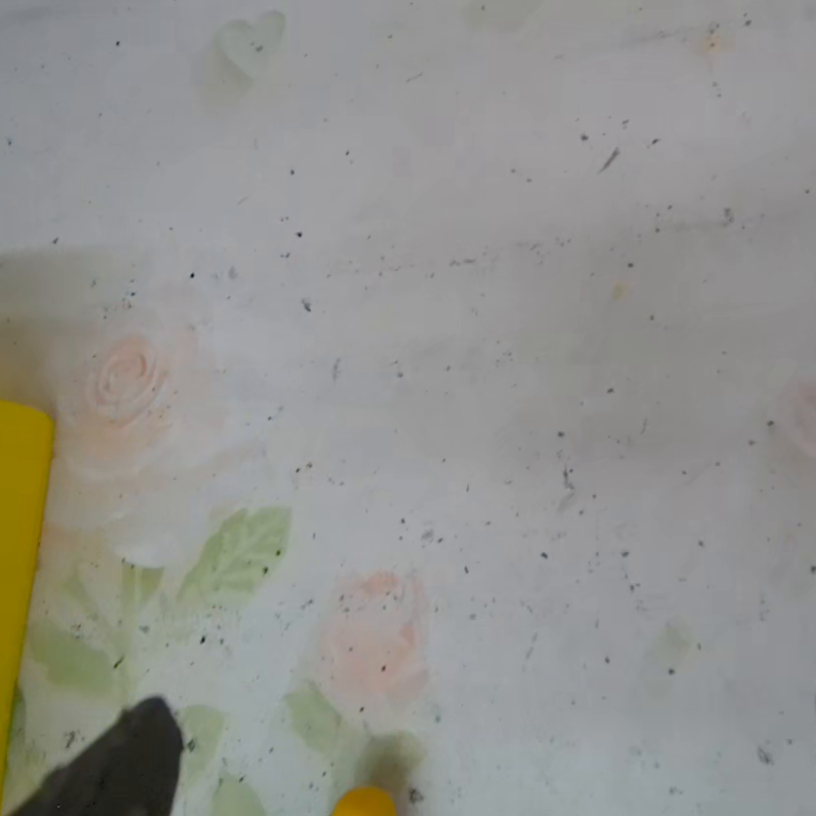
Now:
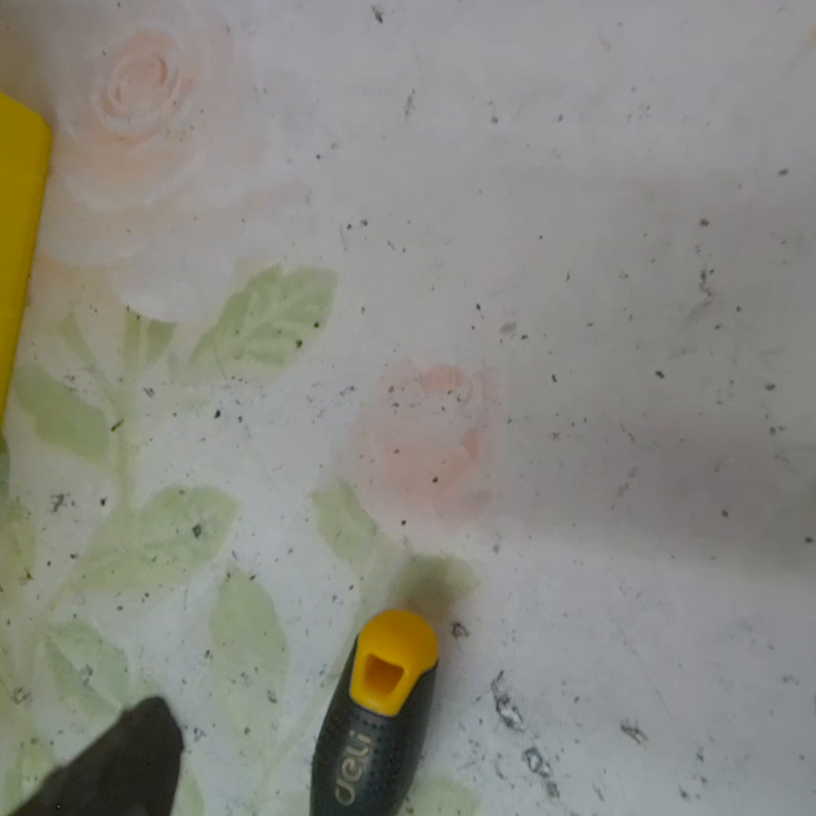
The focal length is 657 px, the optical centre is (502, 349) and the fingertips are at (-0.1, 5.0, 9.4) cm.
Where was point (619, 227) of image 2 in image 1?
[500, 445]
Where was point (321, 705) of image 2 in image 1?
out of view
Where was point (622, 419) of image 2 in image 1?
[521, 596]
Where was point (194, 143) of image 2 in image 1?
[171, 419]
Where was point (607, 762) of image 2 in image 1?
out of view
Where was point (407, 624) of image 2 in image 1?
[368, 798]
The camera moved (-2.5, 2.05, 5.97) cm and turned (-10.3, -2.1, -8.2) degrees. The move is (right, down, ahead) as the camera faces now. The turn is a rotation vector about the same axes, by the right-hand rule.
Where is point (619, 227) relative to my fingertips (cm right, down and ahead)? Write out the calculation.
Match in image 1: (500, 445)
Lens distortion: small
Corrected for the turn = (500, 445) rotated by (10.3, 2.1, 8.2) degrees = (519, 327)
Parallax in x = 519 - 619 = -100 px
Pixels from centre = 519 - 502 = 17 px
Depth = (focal length · move right - pixels from centre · move ahead) / parallax = (657 · (-2.5) - 17 · 5.97) / (-100) = (-1642.5 - 101.49) / (-100) = -1743.99 / (-100) = 17.4 cm
Right of the camera ≈ 3.1 cm
Down from the camera ≈ -3.0 cm
Offset = (right, down, depth) - fingertips = (3.1, -3.0, 17.4) - (-0.1, 5.0, 9.4) = (3.2, -8.0, 8.0) cm
Would closing now pinch that exact spot? no
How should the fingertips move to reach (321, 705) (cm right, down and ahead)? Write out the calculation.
Match in image 1: out of view, so can't triangulate
Depth by eye ≈ 18.4 cm
Right of the camera ≈ -5.1 cm
Down from the camera ≈ 9.3 cm
Offset = (right, down, depth) - fingertips = (-5.1, 9.3, 18.4) - (-0.1, 5.0, 9.4) = (-5.0, 4.3, 9.0) cm
Would closing now pinch that exact spot? no
